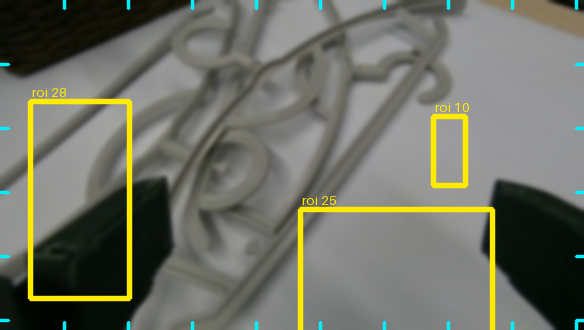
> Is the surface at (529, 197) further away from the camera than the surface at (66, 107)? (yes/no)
no
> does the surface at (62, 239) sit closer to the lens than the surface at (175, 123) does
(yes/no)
yes
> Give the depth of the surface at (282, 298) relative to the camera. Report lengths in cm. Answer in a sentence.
The surface at (282, 298) has a depth from the camera of 18.2 cm.
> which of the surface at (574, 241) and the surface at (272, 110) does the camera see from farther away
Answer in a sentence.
Comparing the surface at (272, 110) and the surface at (574, 241), the more distant object is the surface at (272, 110).
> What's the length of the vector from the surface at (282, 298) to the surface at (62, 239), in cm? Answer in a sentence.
Taking depth into account, the surface at (282, 298) and the surface at (62, 239) are 14.2 cm apart.
